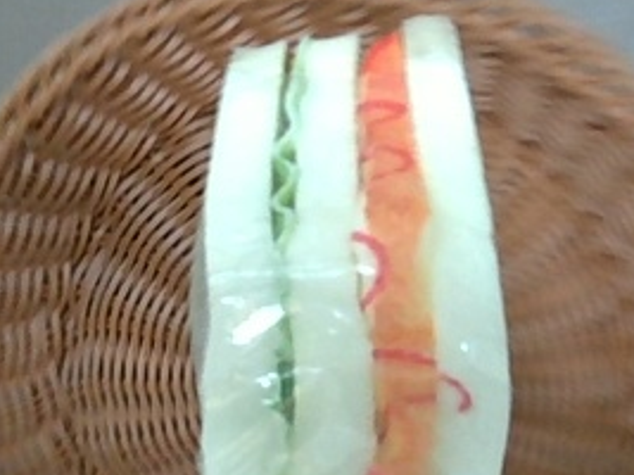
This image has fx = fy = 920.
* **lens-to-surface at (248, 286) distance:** 14.7 centimetres.
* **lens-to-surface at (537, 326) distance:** 32.6 centimetres.
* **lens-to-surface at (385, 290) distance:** 14.4 centimetres.
